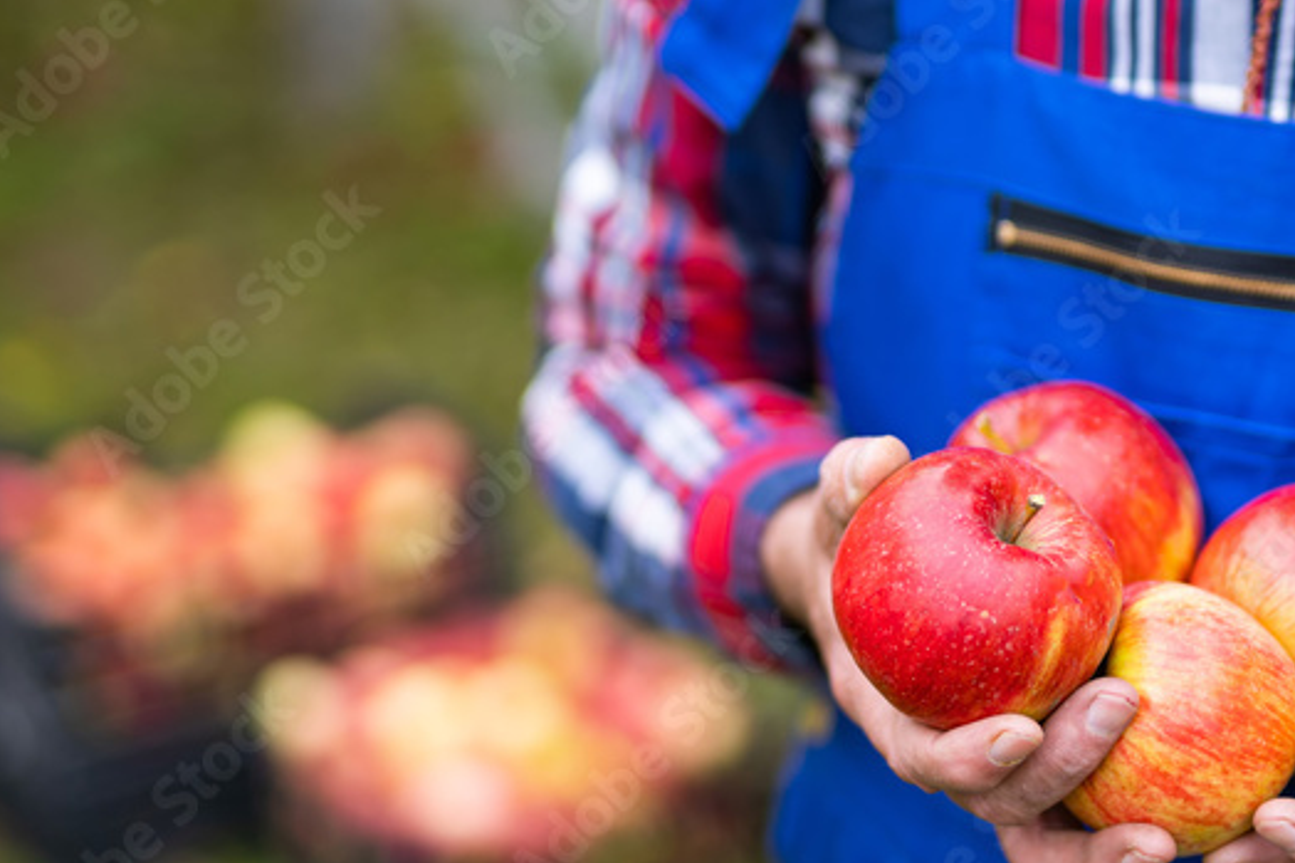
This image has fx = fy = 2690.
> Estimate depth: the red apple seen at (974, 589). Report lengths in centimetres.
Approximately 71.8cm
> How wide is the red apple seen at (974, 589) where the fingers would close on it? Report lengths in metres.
Approximately 0.076m
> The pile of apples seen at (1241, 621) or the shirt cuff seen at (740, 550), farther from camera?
The shirt cuff
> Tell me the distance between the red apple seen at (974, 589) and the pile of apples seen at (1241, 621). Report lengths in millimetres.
Approximately 83mm
